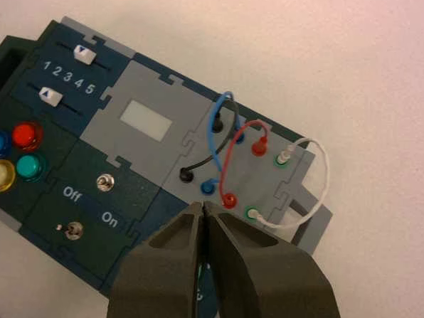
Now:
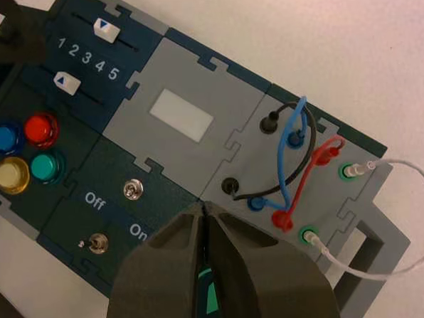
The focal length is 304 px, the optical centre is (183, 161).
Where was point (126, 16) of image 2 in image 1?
[101, 43]
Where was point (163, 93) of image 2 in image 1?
[131, 103]
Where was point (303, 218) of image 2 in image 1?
[247, 198]
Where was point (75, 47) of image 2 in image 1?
[58, 68]
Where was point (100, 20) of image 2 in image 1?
[79, 47]
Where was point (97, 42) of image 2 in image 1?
[77, 64]
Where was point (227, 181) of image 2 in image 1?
[184, 172]
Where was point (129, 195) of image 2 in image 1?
[102, 188]
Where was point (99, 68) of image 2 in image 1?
[78, 85]
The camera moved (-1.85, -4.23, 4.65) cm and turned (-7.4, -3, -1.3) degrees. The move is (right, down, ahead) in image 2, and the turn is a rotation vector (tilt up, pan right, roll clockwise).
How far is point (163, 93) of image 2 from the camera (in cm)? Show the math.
In image 1: (131, 103)
Lens distortion: small
With the camera's turn undone = (131, 103) rotated by (7.4, 3, 1.3) degrees = (148, 61)
Disparity in y = 61 − 93 = -32 px
Pixels from centre = 61 − 161 = -100 px
Depth = (focal length × move down − pixels from centre × move ahead) ÷ disparity = (304 × (-4.23) − (-100) × 4.65) ÷ (-32) = (-1285.92 − (-465)) ÷ (-32) = -820.92 ÷ (-32) = 25.7 cm
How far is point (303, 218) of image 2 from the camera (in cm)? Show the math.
In image 1: (247, 198)
Lens distortion: small
With the camera's turn undone = (247, 198) rotated by (7.4, 3, 1.3) degrees = (263, 160)
Disparity in y = 160 − 218 = -58 px
Pixels from centre = 160 − 161 = -1 px
Depth = (focal length × move down − pixels from centre × move ahead) ÷ disparity = (304 × (-4.23) − (-1) × 4.65) ÷ (-58) = (-1285.92 − (-4.65)) ÷ (-58) = -1281.27 ÷ (-58) = 22.1 cm
